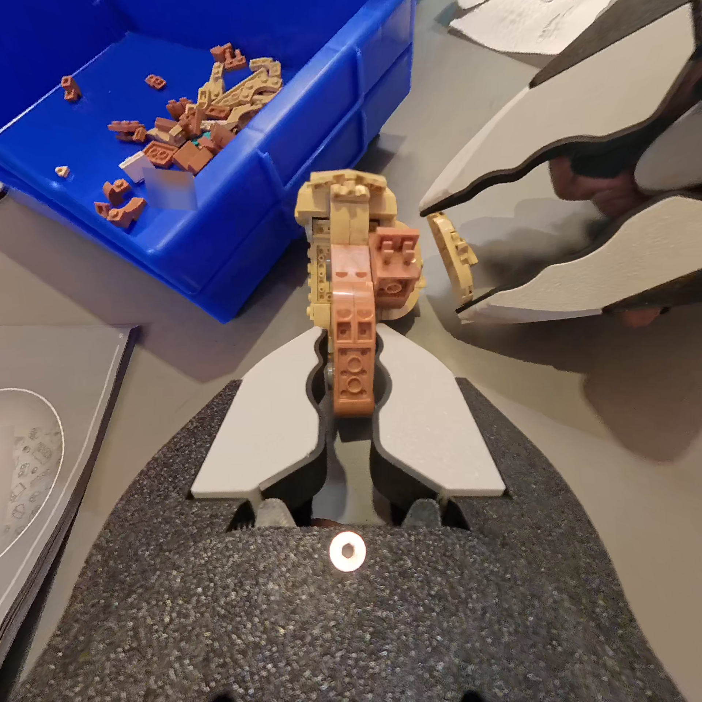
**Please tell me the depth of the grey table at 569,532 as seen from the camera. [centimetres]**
Around 5.6 cm

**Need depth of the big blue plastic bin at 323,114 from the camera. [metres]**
Around 0.141 m

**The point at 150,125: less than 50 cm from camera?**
Yep

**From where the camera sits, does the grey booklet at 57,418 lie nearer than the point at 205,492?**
Nope

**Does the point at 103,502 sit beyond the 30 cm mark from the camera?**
Nope

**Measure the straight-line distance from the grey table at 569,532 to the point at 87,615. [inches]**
Around 3.3 in

